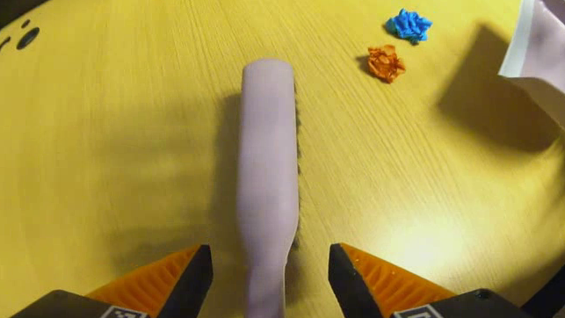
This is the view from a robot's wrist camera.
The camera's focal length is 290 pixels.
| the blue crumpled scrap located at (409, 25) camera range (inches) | 9 |
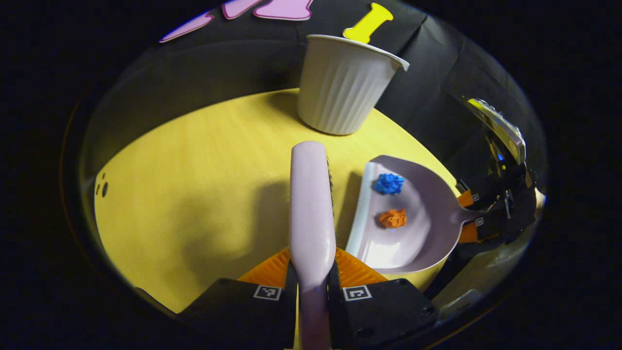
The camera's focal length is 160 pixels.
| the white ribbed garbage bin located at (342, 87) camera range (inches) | 9 |
